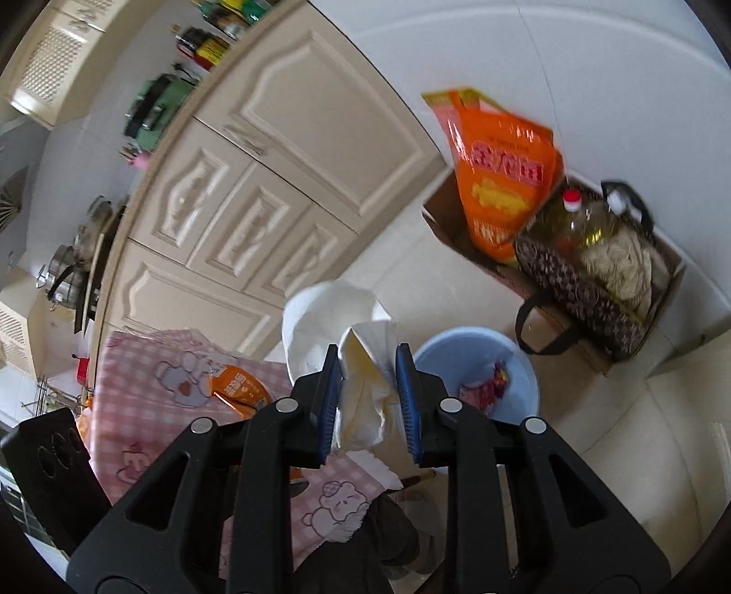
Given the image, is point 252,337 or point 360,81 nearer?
point 360,81

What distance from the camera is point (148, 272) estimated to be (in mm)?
709

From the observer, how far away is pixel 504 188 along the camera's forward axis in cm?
48.6

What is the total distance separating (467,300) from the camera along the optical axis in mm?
745

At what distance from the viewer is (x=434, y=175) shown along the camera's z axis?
0.96 metres

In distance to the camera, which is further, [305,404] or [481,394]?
[481,394]

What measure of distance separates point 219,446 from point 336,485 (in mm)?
271

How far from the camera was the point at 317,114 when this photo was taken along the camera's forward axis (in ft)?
2.18

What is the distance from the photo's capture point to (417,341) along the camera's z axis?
79.6cm

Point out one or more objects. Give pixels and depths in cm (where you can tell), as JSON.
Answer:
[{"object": "pink checked cloth", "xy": [151, 411], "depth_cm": 21.5}, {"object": "orange packet", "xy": [238, 389], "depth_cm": 16.7}, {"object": "open cardboard box", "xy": [592, 353], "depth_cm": 29.5}, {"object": "pale tiled floor", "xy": [608, 439]}, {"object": "white tissue", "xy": [361, 398], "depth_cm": 10.8}, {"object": "light blue bin", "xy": [526, 366], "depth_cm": 35.9}]

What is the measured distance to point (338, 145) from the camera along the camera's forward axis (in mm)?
750

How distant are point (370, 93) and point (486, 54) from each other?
1.508 feet

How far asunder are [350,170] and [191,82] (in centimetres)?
61.8

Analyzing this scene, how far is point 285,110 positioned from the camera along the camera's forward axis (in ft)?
2.03

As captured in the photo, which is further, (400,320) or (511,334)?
(400,320)

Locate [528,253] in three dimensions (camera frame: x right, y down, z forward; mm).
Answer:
(250, -43, 387)

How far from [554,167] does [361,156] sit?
1.878ft

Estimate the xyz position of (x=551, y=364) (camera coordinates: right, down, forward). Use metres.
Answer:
(0.429, 0.193, 0.536)
